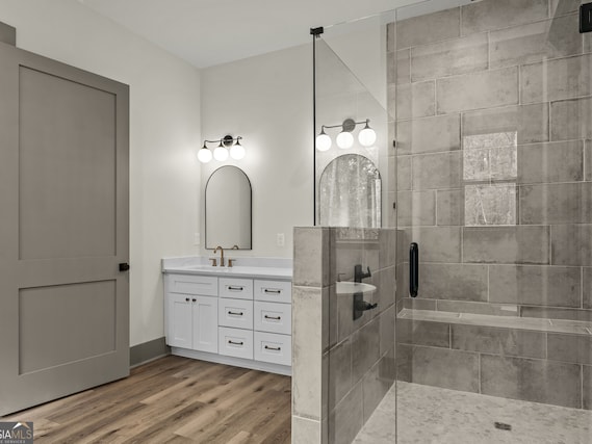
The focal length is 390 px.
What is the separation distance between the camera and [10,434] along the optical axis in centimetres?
220

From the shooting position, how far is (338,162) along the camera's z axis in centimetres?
190

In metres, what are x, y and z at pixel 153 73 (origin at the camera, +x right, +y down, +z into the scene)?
(-1.31, -1.37, 3.65)

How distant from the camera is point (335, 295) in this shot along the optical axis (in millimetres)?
1526

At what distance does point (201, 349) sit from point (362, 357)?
223cm

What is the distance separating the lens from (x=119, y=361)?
3035 millimetres

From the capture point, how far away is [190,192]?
4.09 m

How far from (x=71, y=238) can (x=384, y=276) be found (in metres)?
2.22

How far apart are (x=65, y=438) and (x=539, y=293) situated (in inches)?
96.3

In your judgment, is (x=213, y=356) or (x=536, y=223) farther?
(x=213, y=356)

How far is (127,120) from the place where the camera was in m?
3.17

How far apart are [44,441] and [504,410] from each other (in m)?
2.26

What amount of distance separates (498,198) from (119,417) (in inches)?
95.3

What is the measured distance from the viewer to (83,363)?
9.17 ft

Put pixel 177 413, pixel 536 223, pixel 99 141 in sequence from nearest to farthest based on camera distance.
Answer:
pixel 536 223, pixel 177 413, pixel 99 141

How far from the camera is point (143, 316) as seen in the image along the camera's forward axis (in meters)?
3.48

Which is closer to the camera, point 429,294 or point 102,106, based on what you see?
point 429,294

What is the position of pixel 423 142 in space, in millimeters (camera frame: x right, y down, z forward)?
(564, -348, 1731)

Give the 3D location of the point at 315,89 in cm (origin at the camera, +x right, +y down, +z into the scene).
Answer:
(10, -68, 203)

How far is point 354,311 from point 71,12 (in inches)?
119

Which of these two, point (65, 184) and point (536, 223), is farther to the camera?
point (65, 184)

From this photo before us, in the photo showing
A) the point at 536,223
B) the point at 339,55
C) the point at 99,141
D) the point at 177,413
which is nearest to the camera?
the point at 536,223

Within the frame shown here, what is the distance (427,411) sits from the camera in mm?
1647
